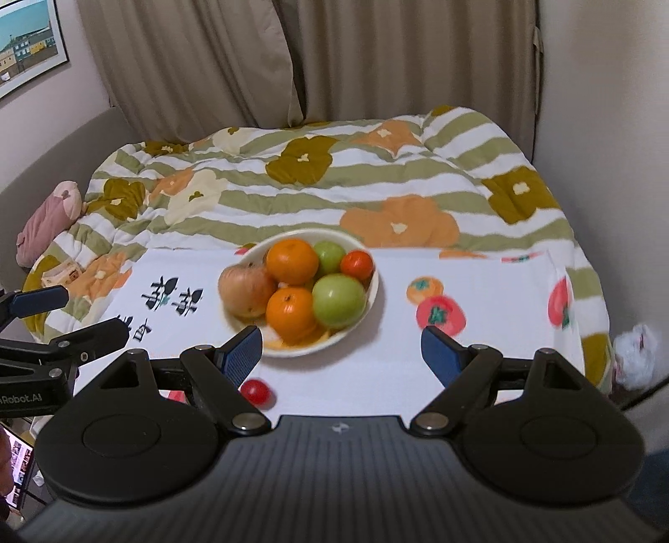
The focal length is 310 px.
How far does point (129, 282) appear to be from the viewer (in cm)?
47.0

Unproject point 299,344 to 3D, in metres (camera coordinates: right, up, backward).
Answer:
(-0.043, -0.098, -0.337)

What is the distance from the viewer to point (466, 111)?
943 mm

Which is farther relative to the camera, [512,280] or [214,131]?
[214,131]

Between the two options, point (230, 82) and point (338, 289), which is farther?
point (230, 82)

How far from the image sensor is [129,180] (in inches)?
43.51

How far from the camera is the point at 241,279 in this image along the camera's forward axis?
1.099 feet

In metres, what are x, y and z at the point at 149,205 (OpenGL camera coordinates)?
(-0.713, 0.194, -1.018)

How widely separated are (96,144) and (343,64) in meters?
1.262

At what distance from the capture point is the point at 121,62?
3.641ft

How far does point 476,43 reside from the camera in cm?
95.3

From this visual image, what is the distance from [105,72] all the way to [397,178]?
170.7cm

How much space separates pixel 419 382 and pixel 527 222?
0.548 m

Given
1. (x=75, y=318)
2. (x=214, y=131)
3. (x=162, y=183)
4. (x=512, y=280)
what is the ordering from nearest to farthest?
1. (x=512, y=280)
2. (x=75, y=318)
3. (x=162, y=183)
4. (x=214, y=131)

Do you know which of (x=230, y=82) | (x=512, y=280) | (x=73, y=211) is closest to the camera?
(x=512, y=280)

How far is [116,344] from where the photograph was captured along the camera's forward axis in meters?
0.141

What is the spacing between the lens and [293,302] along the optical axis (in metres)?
0.324

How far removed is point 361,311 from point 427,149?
88.2 centimetres

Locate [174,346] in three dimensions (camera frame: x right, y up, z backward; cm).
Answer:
(-21.8, -12.0, -36.5)

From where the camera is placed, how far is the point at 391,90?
3.878 ft

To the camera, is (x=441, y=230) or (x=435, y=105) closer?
(x=441, y=230)

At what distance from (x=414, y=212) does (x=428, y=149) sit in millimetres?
375

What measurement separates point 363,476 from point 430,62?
54.09 inches
